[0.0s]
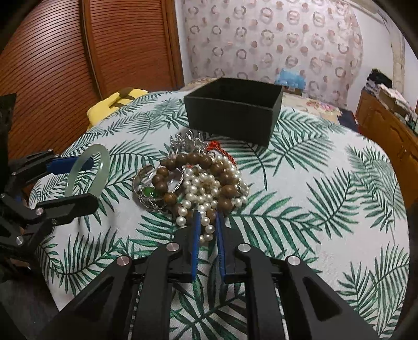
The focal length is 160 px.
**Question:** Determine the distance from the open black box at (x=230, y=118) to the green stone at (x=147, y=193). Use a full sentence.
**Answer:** Measured point to point, the open black box at (x=230, y=118) and the green stone at (x=147, y=193) are 13.8 cm apart.

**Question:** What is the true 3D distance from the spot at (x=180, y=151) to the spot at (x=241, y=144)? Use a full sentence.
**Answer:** From the spot at (x=180, y=151) to the spot at (x=241, y=144) it is 8.3 cm.

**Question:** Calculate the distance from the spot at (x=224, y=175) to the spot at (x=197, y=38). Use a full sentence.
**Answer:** The straight-line distance between the spot at (x=224, y=175) and the spot at (x=197, y=38) is 235.1 cm.

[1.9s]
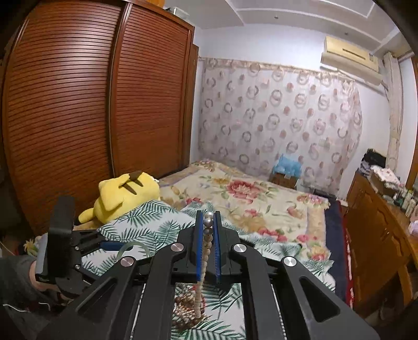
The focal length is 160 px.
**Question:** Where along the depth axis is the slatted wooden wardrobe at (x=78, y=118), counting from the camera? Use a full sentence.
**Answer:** Measured from the camera, the slatted wooden wardrobe at (x=78, y=118) is 62.4 cm away.

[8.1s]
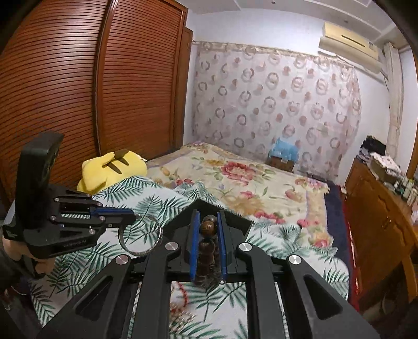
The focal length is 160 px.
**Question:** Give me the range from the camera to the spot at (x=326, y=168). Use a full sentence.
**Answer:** The spot at (x=326, y=168) sits 164.3 cm from the camera.

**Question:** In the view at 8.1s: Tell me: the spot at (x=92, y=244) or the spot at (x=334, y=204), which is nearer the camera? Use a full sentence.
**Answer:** Of the two, the spot at (x=92, y=244) and the spot at (x=334, y=204), the one nearest the camera is the spot at (x=92, y=244).

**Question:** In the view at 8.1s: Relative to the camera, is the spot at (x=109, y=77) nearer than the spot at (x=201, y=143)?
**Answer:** yes

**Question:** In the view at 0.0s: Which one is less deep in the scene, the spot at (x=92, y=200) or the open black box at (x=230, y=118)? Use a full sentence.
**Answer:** When the spot at (x=92, y=200) and the open black box at (x=230, y=118) are compared by distance to the camera, the closer is the spot at (x=92, y=200).

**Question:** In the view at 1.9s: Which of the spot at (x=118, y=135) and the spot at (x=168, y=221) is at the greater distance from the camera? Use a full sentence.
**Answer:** Of the spot at (x=118, y=135) and the spot at (x=168, y=221), the one farther from the camera is the spot at (x=118, y=135).

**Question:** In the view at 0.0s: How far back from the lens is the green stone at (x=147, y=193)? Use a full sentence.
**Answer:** The depth at the green stone at (x=147, y=193) is 15.6 cm.

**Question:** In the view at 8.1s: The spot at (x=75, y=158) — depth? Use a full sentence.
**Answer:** The spot at (x=75, y=158) has a depth from the camera of 69.5 cm.

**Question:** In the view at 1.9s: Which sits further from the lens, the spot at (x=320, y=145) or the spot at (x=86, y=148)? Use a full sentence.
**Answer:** As for the spot at (x=86, y=148) and the spot at (x=320, y=145), the farther away is the spot at (x=320, y=145).

